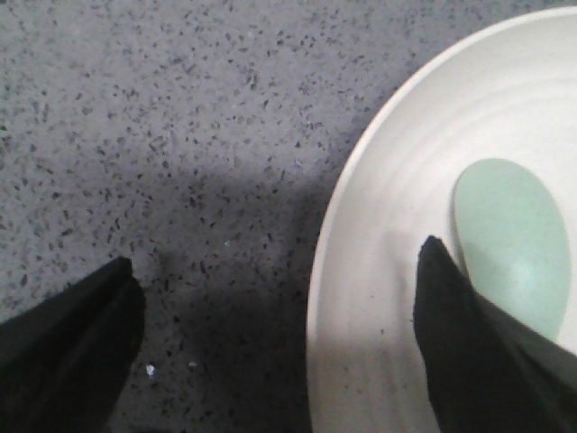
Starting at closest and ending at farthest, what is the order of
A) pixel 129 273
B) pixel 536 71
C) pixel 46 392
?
pixel 46 392 < pixel 129 273 < pixel 536 71

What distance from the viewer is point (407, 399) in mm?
138

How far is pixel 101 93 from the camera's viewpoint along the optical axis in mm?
156

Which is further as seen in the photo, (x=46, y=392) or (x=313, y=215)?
(x=313, y=215)

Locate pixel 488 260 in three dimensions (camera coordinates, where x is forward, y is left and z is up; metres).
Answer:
(0.140, -0.063, -0.020)

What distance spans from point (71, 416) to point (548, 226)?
0.454ft

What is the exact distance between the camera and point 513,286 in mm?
136

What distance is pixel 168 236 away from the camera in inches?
5.71

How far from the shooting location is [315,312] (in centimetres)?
11.6

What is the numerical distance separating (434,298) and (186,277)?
0.08 metres

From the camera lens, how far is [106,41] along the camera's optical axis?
0.16 m

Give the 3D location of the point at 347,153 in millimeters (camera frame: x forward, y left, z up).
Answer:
(160, -21, 15)

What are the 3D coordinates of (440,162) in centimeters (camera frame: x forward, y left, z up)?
(15.5, -5.3, 1.2)

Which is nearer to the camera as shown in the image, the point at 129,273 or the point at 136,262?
the point at 129,273

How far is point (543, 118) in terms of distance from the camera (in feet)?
0.54

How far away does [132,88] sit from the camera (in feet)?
0.52

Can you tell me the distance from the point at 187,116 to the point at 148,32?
0.122 ft

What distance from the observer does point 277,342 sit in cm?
14.0

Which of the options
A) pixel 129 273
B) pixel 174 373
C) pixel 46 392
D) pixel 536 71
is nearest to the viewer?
pixel 46 392

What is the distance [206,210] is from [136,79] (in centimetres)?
5.5

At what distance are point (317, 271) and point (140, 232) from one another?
0.205 ft

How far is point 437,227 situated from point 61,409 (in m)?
0.12

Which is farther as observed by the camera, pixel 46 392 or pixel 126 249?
pixel 126 249
